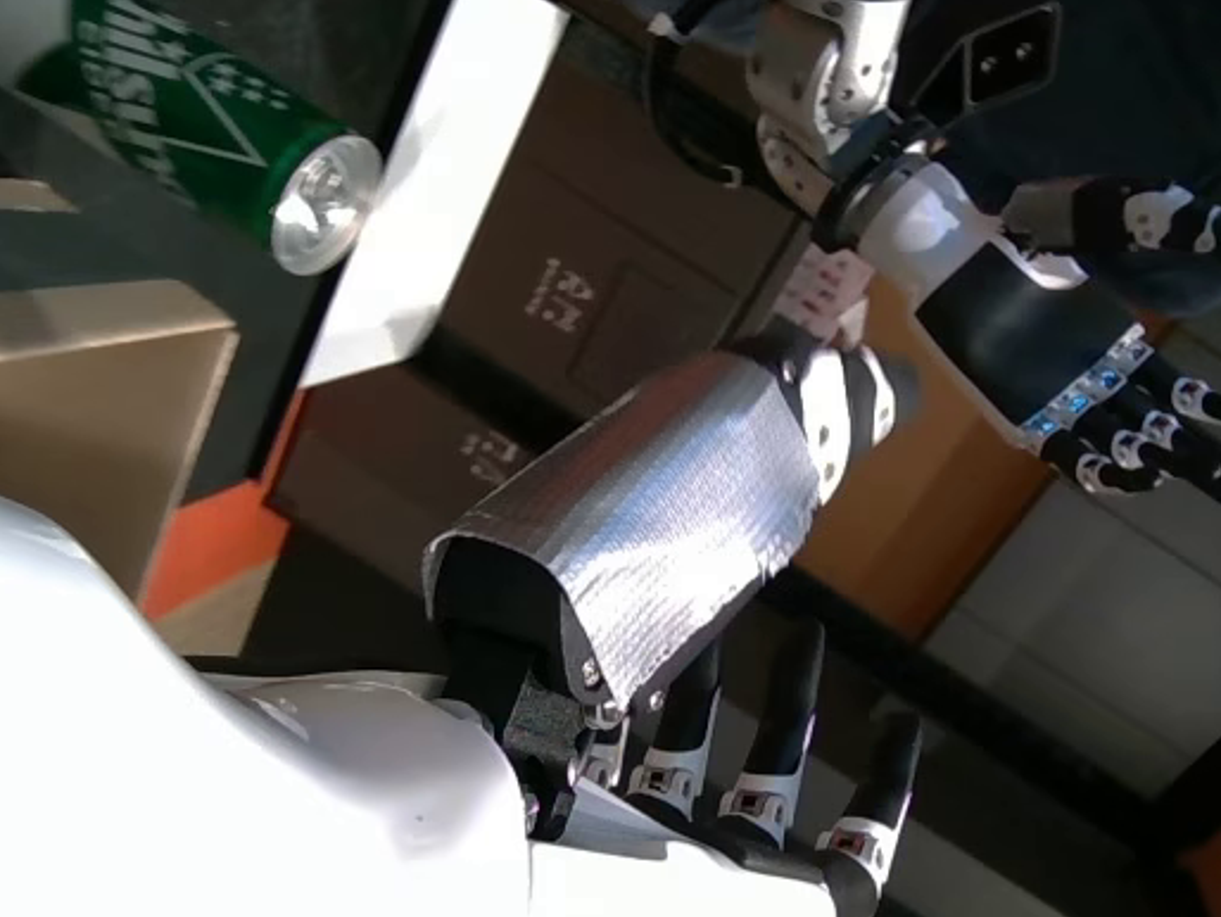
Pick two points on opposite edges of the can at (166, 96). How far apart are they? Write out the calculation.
Physical span ≈ 4.7 cm
Endpoints: (126, 160), (205, 38)
Span in the image = √((205 - 126)² + (160 - 38)²) = 145 px
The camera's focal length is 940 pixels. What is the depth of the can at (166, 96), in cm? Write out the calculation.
Distance from the camera = focal length × physical span / span in the image = 940 × 4.7 / 145 = 30.5 cm
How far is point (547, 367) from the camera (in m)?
2.00
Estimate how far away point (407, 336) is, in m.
0.77
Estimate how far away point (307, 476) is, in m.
2.30
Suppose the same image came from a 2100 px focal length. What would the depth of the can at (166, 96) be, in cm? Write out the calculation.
Distance from the camera = focal length × physical span / span in the image = 2100 × 4.7 / 145 = 68.1 cm
